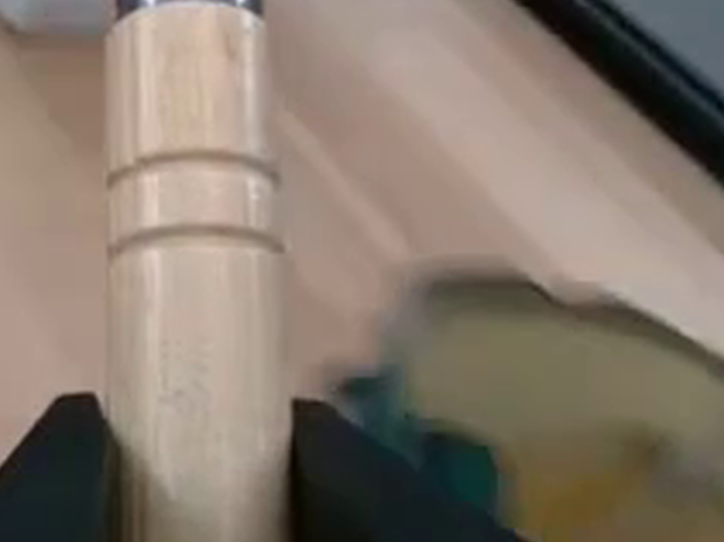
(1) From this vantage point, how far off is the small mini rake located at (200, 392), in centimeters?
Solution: Approx. 9.3 cm.
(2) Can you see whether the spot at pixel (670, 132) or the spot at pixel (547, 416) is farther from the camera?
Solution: The spot at pixel (670, 132).
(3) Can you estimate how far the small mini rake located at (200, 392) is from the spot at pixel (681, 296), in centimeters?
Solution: Approx. 37.4 cm.
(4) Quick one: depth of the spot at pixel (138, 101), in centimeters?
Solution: Approx. 10.3 cm.
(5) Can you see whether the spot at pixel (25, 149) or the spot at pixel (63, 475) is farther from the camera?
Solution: The spot at pixel (25, 149).
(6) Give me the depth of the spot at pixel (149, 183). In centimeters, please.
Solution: Approx. 9.9 cm.
